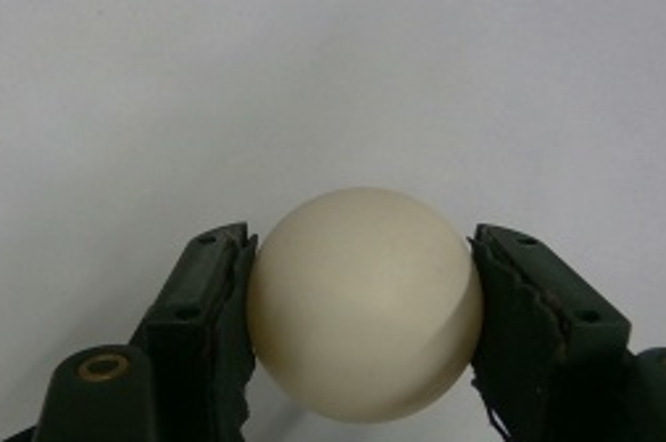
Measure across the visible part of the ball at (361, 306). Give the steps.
True size ≈ 3.7 cm
Edges: (248, 306), (480, 306)
Size in pixels = 480 - 248 = 232 px
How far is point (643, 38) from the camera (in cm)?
18.9
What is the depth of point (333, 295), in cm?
8.1
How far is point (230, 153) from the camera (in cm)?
16.9
